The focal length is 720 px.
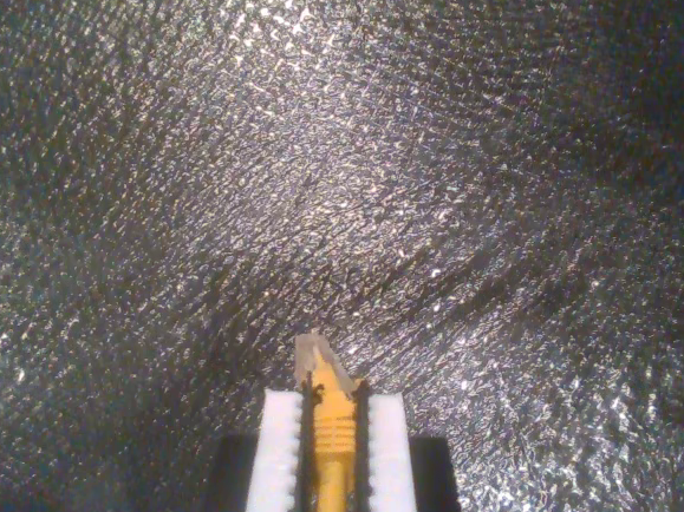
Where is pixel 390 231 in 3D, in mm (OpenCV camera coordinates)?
(23, -12, 343)

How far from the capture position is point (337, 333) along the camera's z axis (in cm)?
33.6

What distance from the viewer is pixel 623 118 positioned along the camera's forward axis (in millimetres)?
350

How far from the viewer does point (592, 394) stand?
12.89 inches

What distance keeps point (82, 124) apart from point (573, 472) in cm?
28.0

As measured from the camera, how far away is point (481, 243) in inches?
13.44

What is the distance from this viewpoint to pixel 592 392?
0.328 m

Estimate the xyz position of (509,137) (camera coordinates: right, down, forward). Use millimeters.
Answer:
(81, -57, 349)

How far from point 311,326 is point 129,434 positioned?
96 mm

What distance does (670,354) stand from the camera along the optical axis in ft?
1.084

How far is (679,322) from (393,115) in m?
0.164

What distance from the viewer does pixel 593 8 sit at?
357mm

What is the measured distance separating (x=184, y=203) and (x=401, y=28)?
136 mm

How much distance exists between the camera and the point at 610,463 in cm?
32.2
